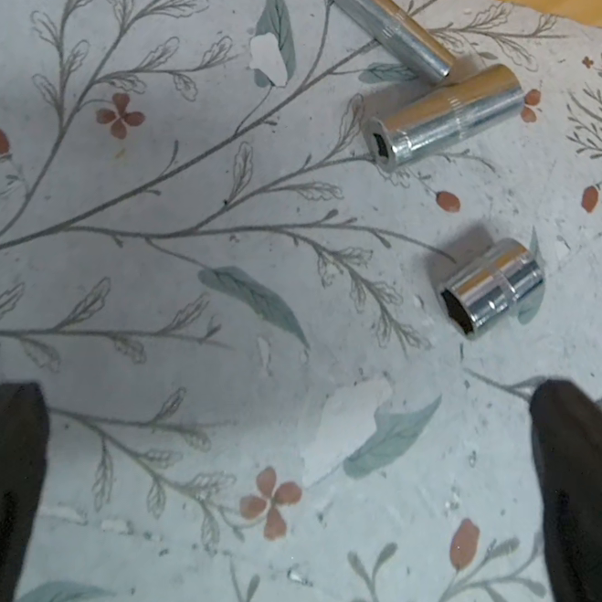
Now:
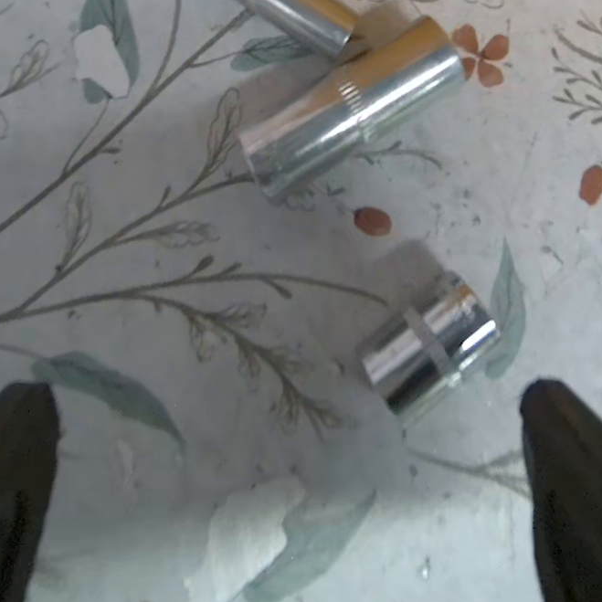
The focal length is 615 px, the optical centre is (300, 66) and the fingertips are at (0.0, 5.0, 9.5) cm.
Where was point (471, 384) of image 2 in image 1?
[508, 327]
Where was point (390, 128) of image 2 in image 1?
[466, 137]
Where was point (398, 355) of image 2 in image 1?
[480, 293]
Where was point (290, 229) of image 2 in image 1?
[392, 199]
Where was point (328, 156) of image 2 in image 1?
[431, 148]
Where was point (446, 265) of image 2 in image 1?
[495, 239]
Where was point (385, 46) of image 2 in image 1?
[465, 81]
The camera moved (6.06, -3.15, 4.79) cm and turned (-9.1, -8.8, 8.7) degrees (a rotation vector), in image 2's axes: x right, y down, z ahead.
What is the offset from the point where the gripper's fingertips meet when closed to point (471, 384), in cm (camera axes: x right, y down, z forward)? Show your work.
Match in image 1: (508, 327)
Lens distortion: small
With the camera's turn undone = (508, 327) rotated by (9.1, 8.8, -8.7) degrees = (638, 191)
Shift in y = 191 - 384 = -193 px
Pixels from centre = 191 - 66 = 125 px
Depth = (focal length * move down - pixels from centre * move ahead) / shift = (615 * (-3.15) - 125 * 4.79) / (-193) = (-1937.25 - 598.75) / (-193) = -2536 / (-193) = 13.1 cm
Right of the camera ≈ 3.7 cm
Down from the camera ≈ 6.4 cm
Offset = (right, down, depth) - fingertips = (3.7, 6.4, 13.1) - (0.0, 5.0, 9.5) = (3.7, 1.4, 3.6) cm
Between the fingers? no
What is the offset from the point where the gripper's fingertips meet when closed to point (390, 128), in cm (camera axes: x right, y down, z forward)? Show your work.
Match in image 1: (466, 137)
Lens distortion: small
With the camera's turn undone = (466, 137) rotated by (9.1, 8.8, -8.7) degrees = (574, 6)
Shift in x = 574 - 390 = 184 px
Pixels from centre = 574 - 300 = 274 px
Depth = (focal length * move right - pixels from centre * move ahead) / shift = (615 * 6.06 - 274 * 4.79) / 184 = (3726.9 - 1312.46) / 184 = 2414.44 / 184 = 13.1 cm
Right of the camera = (x - centre x) * depth / focal length = (390 - 300) * 13.1 / 615 = 1.9 cm
Down from the camera = (y - centre y) * depth / focal length = (128 - 66) * 13.1 / 615 = 1.3 cm
Offset = (right, down, depth) - fingertips = (1.9, 1.3, 13.1) - (0.0, 5.0, 9.5) = (1.9, -3.7, 3.6) cm
Between the fingers? no
